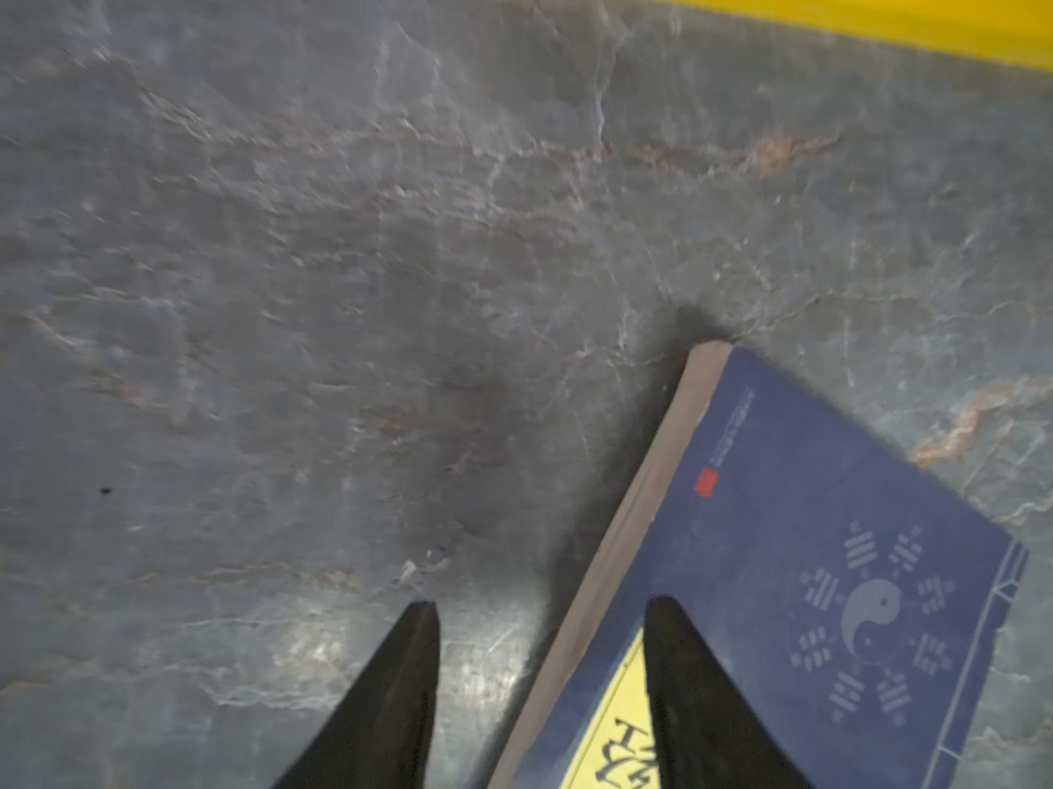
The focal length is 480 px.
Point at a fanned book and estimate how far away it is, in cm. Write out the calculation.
Location: (842, 579)
Opposite edges: (594, 558), (966, 735)
Apparent size = sqrt((966 - 594)**2 + (735 - 558)**2) = 412 px
Physical size ~ 13.2 cm
Depth = focal length * physical size / apparent size = 480 * 13.2 / 412 = 15.4 cm
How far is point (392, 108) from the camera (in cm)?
14.7
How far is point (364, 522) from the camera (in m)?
0.14
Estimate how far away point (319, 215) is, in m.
0.14
